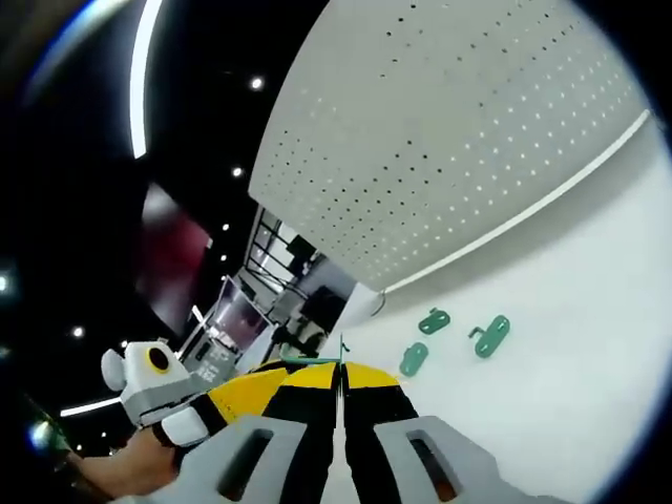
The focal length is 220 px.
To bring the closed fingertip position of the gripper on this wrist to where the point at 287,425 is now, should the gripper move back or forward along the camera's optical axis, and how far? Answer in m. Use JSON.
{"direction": "back", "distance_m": 0.076}

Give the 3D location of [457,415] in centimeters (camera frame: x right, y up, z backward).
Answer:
(10.7, -14.2, -14.4)

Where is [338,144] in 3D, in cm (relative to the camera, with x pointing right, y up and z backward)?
(-0.2, 16.1, -28.0)

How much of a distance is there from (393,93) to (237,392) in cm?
31.1

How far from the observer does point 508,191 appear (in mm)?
212

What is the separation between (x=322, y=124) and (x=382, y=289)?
0.344 m

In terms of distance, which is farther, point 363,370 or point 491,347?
point 491,347

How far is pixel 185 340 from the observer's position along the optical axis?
192.90 inches

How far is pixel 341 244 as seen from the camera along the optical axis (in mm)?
425

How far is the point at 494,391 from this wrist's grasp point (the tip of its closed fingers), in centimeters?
13.4

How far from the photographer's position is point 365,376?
88mm

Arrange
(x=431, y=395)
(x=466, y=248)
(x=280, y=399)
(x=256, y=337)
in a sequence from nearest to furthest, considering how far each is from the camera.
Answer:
(x=280, y=399) → (x=431, y=395) → (x=466, y=248) → (x=256, y=337)

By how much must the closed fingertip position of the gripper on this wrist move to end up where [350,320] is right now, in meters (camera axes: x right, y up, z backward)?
(0.014, -0.096, -0.408)

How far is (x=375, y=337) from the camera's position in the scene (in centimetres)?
37.9

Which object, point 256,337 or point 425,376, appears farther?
point 256,337

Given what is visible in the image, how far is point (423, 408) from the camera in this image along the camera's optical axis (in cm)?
18.2

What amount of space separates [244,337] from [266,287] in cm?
493.5

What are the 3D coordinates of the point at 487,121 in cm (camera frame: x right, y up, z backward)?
(16.5, 15.4, -17.0)

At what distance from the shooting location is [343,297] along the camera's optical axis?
258.7cm

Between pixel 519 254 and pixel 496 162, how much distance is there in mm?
114

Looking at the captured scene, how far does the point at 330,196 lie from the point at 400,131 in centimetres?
16.1

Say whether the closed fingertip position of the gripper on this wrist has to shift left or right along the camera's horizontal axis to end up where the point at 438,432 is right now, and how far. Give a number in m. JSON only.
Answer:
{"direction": "right", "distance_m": 0.018}

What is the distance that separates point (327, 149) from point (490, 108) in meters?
0.228

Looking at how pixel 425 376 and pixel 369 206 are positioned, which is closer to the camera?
pixel 425 376

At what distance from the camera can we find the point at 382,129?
0.783 ft

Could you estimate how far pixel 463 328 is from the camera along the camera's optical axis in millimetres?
220

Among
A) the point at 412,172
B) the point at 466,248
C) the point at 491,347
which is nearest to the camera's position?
the point at 491,347
